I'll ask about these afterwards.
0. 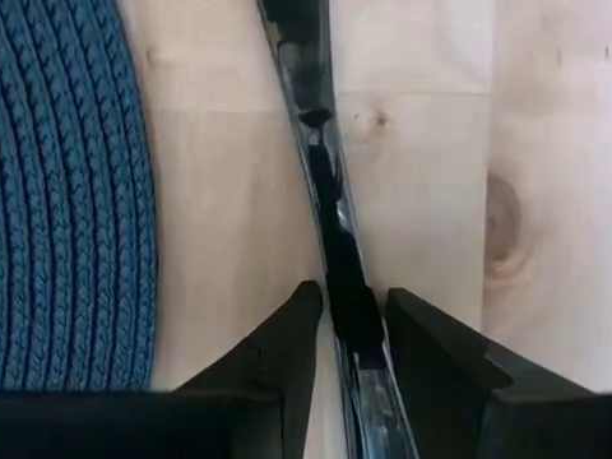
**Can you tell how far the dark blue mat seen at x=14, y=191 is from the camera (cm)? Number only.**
8.9

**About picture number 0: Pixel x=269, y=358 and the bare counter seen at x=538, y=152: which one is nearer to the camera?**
pixel x=269, y=358

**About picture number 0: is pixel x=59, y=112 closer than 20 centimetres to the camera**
yep

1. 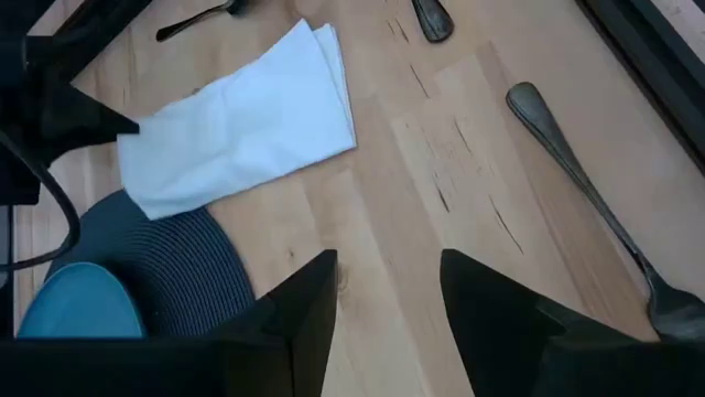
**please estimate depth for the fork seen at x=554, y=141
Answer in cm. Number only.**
21.6

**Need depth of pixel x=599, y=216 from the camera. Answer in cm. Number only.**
20.0

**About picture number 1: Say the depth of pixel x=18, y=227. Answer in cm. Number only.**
52.4

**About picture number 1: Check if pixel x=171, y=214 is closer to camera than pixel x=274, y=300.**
nope

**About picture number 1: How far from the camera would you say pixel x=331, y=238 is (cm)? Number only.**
27.8

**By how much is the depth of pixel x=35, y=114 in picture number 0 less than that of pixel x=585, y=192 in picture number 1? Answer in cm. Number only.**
11.7

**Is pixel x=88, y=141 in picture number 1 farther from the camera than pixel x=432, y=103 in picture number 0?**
yep

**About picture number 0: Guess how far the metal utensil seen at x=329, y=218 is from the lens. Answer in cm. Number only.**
9.7

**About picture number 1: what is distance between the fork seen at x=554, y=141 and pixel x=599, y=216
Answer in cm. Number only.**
5.0

